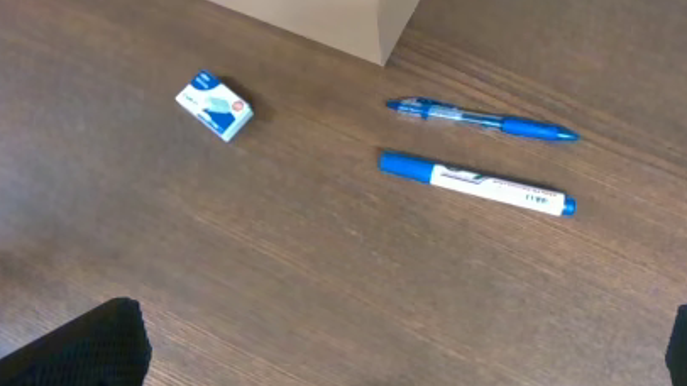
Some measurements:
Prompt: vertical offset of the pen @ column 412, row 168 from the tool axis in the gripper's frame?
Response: down by 11.9 centimeters

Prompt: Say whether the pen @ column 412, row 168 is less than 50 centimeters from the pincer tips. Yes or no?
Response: yes

